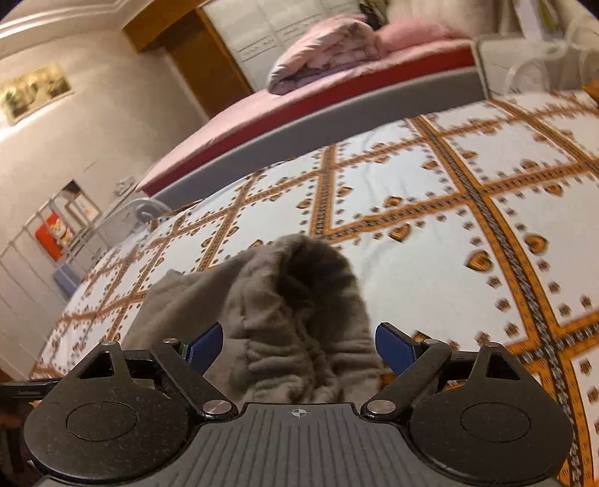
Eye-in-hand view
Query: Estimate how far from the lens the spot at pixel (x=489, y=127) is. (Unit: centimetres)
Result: 35.9 centimetres
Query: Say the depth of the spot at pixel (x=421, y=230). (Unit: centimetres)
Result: 28.0 centimetres
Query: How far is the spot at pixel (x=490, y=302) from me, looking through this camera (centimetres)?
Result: 18.7 centimetres
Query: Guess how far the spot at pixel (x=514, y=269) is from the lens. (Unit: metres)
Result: 0.192 metres
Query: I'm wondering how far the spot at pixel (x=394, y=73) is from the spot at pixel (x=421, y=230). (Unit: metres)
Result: 0.910 metres
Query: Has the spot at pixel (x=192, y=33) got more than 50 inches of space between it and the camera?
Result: yes
